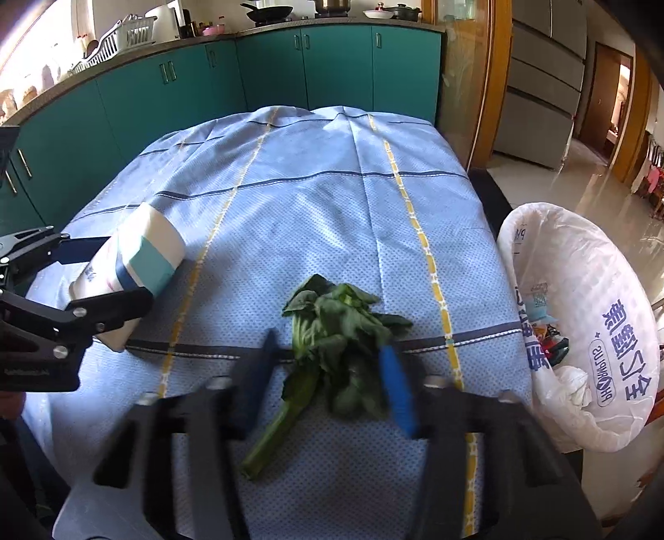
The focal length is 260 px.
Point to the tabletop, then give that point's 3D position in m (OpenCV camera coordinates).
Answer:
(332, 208), at (0.003, -0.047, 0.191)

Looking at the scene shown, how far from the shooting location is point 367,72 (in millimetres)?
1198

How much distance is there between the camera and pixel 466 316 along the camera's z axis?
129 millimetres

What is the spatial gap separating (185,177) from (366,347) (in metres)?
0.27

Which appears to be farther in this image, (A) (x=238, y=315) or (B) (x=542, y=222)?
(B) (x=542, y=222)

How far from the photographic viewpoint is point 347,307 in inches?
4.27

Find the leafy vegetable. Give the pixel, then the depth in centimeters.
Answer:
[332,332], 10.7 centimeters

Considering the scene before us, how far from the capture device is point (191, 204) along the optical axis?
217 millimetres

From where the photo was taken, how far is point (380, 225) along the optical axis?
0.18 m

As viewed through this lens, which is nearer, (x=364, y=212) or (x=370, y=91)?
(x=364, y=212)

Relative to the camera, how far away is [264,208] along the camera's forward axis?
19.6 centimetres

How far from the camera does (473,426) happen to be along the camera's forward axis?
60mm

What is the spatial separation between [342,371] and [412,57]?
5.596 ft

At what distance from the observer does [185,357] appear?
12.0 centimetres

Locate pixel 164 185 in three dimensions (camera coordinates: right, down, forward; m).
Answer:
(-0.185, -0.094, 0.234)

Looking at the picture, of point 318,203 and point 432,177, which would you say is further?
point 432,177

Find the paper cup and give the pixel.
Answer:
(133, 270)

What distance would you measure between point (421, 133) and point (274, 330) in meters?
0.31

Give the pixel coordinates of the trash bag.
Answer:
[602, 291]

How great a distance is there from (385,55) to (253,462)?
172.7cm

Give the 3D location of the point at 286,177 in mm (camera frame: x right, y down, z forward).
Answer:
(-39, -85, 225)
